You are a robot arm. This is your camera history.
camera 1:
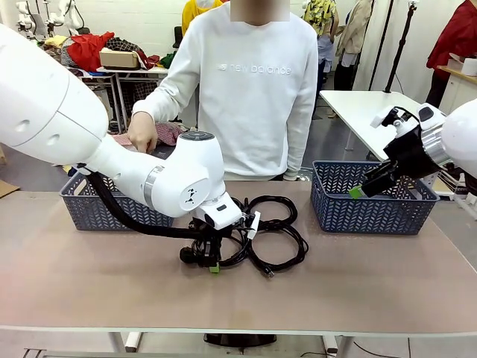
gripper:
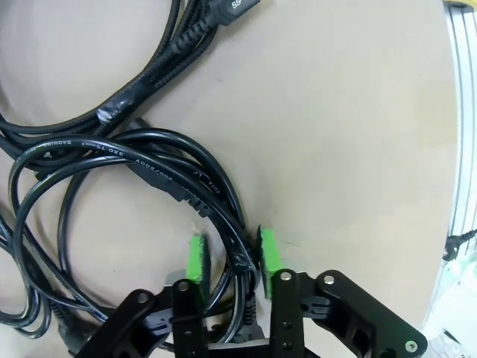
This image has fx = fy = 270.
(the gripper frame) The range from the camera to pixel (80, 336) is 0.16 m.
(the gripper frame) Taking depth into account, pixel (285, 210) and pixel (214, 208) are 0.04 m apart.
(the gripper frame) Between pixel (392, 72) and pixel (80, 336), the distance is 0.29 m.
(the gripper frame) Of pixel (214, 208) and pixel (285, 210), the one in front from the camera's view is pixel (214, 208).
